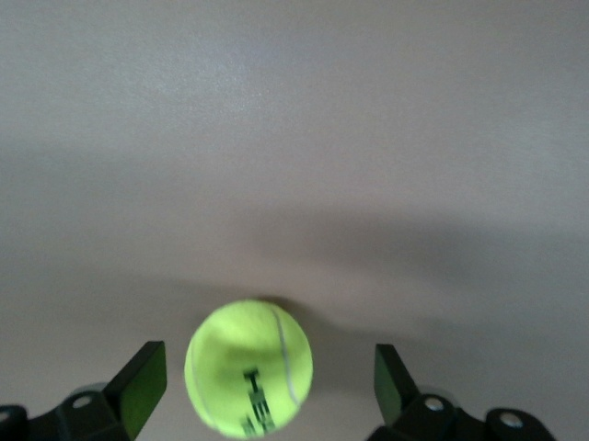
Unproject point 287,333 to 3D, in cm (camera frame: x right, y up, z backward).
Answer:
(-0.4, -5.2, -16.7)

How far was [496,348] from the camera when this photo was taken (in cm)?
18.9

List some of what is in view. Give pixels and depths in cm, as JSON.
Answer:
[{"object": "ball", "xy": [248, 367], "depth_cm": 15.8}]

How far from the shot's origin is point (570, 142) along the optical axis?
0.556 feet

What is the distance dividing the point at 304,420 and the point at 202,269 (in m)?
0.10

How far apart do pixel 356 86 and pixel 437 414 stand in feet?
0.45

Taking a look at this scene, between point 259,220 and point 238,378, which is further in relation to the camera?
point 259,220

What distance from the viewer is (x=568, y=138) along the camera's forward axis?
16.9cm

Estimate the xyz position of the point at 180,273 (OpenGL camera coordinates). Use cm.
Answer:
(-6.1, -2.7, -18.8)

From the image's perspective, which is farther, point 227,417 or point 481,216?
point 481,216

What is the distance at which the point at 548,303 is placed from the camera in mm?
184

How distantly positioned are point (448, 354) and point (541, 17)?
0.17 meters

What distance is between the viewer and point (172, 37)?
0.548ft

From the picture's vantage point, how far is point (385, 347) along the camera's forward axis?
0.14 meters

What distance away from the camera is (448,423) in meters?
0.10

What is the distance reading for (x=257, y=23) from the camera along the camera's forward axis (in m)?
0.16

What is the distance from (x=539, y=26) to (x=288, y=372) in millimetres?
195

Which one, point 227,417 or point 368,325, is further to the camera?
point 368,325
